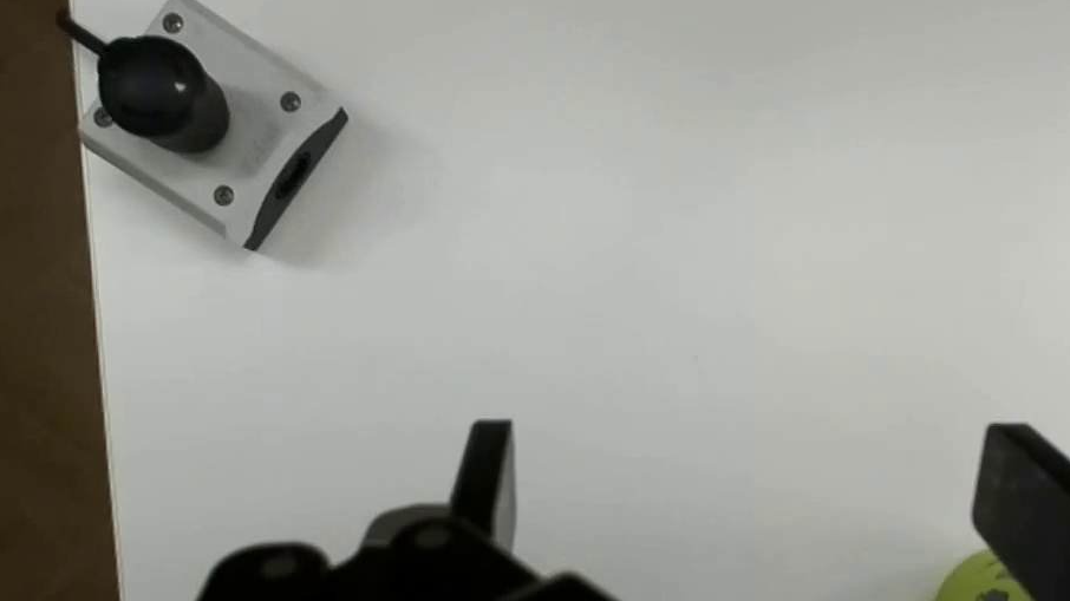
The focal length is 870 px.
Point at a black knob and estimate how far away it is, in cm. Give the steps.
Pixel: (162, 93)
Edge pixels: (144, 136), (184, 46)
Size in pixels = √((184 − 144)² + (136 − 46)²) = 98 px
True size ≈ 3.6 cm
Depth = focal length × true size ÷ size in pixels = 870 × 3.6 ÷ 98 = 32.0 cm
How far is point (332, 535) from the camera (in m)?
0.418
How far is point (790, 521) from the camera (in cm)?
43.7
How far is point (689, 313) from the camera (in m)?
0.432
